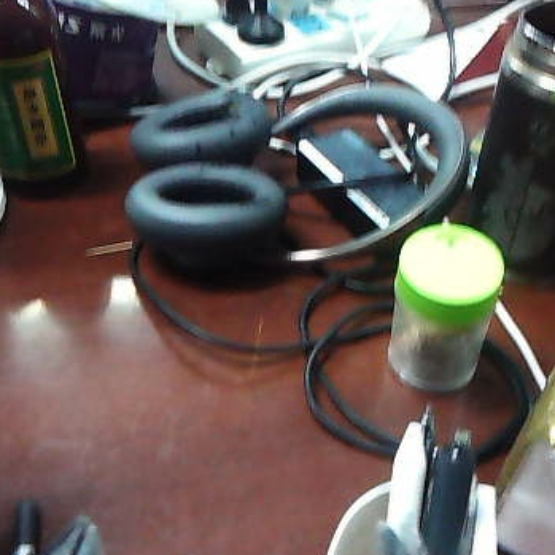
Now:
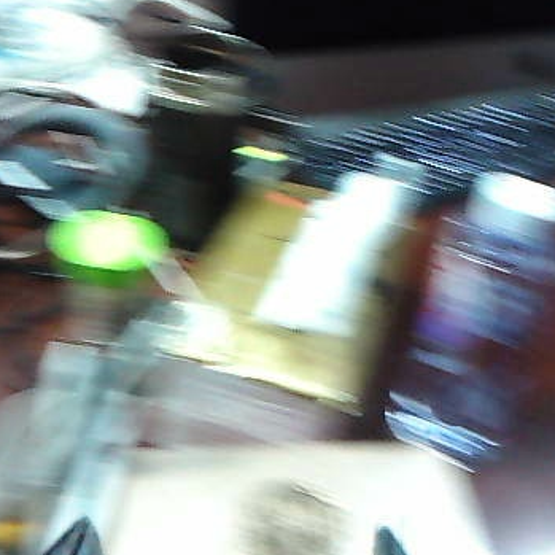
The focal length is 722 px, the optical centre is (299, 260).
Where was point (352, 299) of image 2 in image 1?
out of view
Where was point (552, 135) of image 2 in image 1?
out of view
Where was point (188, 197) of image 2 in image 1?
[543, 214]
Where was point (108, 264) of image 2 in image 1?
[459, 299]
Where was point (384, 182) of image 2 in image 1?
out of view
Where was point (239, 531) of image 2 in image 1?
out of view
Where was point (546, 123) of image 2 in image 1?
out of view
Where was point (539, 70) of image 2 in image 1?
out of view
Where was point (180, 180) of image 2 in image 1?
[538, 192]
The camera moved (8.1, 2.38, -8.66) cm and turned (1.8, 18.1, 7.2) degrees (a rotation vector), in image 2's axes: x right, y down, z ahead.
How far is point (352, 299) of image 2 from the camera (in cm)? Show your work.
Match in image 1: out of view, so can't triangulate
Depth ≈ 39.9 cm
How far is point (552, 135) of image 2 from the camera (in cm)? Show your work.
Match in image 1: out of view, so can't triangulate
Depth ≈ 76.2 cm
